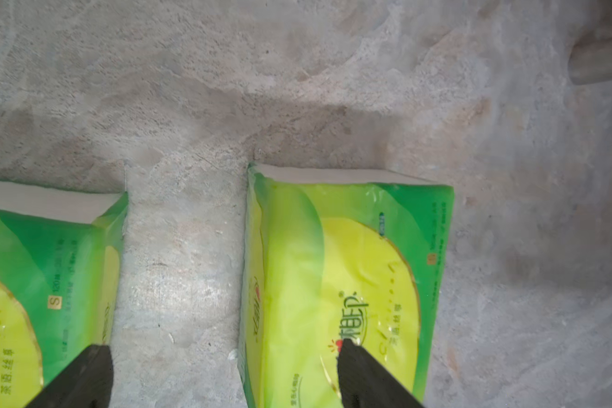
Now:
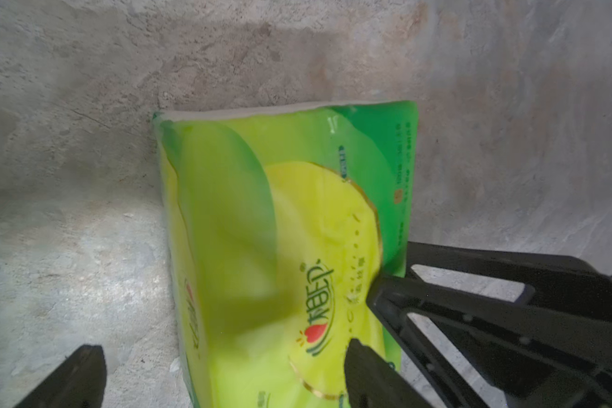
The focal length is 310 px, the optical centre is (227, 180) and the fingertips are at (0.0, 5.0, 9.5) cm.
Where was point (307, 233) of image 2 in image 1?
[347, 271]
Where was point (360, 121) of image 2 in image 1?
[401, 197]
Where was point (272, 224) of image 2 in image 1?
[321, 258]
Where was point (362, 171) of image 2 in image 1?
[398, 234]
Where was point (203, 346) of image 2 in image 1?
[261, 333]
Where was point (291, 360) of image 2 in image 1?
[323, 361]
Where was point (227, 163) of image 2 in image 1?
[300, 212]
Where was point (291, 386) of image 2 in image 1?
[320, 381]
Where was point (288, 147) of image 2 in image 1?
[340, 207]
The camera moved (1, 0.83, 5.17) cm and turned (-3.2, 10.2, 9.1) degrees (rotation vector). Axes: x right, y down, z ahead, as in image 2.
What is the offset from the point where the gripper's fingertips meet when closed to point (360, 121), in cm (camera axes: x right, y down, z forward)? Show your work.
Same point in image 1: (401, 197)
Lens distortion: small, but non-square pixels can throw off triangulation
Estimated depth: about 11.9 cm
Right of the camera: about 5.1 cm
Down from the camera: about -2.1 cm
Offset = (right, down, depth) - fingertips = (5.1, -2.1, 11.9) - (0.0, 5.0, 9.5) = (5.1, -7.1, 2.4) cm
Between the fingers? no
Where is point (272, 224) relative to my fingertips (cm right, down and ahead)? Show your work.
Same point in image 1: (321, 258)
Lens distortion: small
With the camera's turn undone = (321, 258) rotated by (3.2, -10.2, -9.1) degrees = (272, 226)
Disparity in y = 226 - 224 = 2 px, too small to triangulate
Estimated depth: about 10.8 cm
Right of the camera = (x - centre x) * depth / focal length = (272 - 227) * 10.8 / 310 = 1.6 cm
Down from the camera = (y - centre y) * depth / focal length = (224 - 180) * 10.8 / 310 = 1.5 cm
Offset = (right, down, depth) - fingertips = (1.6, 1.5, 10.8) - (0.0, 5.0, 9.5) = (1.6, -3.5, 1.3) cm
Between the fingers? no
